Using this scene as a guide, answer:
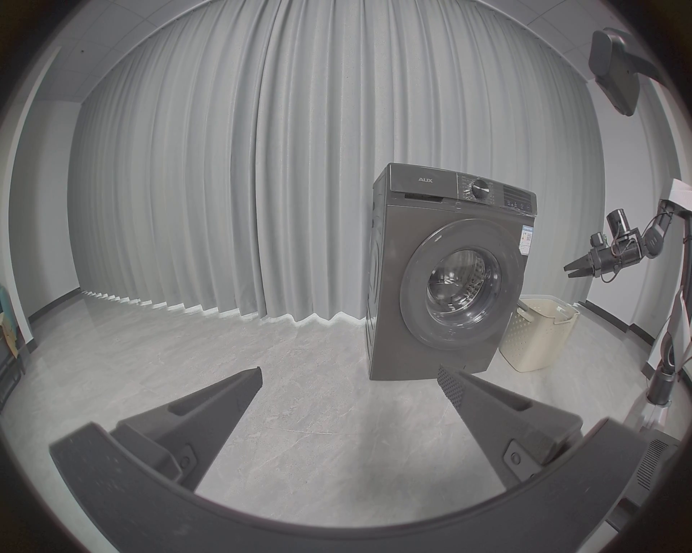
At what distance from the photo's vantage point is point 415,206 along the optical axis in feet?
1.685

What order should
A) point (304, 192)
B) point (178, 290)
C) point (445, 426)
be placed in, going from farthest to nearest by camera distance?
point (178, 290) > point (304, 192) > point (445, 426)

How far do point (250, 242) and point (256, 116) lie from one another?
74.9 centimetres

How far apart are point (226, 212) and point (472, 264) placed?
133.7 centimetres

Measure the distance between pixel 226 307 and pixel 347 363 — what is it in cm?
94.8

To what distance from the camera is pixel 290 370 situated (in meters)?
0.809

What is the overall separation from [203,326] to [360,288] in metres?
1.101

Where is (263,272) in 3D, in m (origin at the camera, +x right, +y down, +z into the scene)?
(-0.501, -0.025, 1.102)

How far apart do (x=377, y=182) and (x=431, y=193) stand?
27.0 cm

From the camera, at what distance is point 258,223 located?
1005 millimetres

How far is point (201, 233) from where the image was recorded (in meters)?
1.053

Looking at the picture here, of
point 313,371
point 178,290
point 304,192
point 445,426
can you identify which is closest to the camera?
point 445,426

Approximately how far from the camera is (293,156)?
2.953ft

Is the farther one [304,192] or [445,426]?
[304,192]

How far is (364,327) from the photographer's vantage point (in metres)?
1.183

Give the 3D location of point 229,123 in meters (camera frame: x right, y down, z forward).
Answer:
(-0.682, -0.904, 0.800)

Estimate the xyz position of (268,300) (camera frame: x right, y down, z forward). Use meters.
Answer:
(-0.496, 0.157, 1.165)

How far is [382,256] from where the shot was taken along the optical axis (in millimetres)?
576

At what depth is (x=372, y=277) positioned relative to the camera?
85.2cm

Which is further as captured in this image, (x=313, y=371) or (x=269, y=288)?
(x=269, y=288)

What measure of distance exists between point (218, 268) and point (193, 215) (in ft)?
1.326

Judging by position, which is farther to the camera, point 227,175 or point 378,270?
point 227,175

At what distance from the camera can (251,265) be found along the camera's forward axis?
3.713 feet
